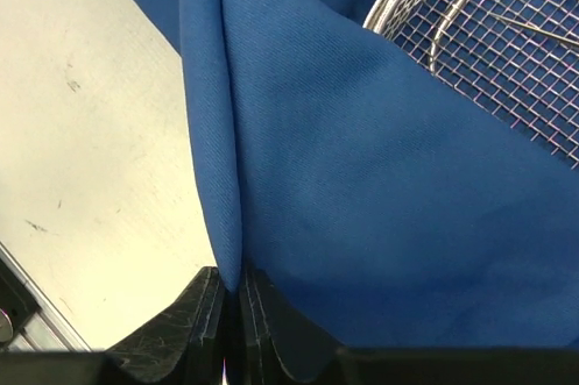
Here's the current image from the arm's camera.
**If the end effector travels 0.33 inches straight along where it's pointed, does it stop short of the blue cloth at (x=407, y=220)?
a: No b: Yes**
b

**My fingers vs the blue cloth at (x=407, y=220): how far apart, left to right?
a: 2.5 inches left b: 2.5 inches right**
b

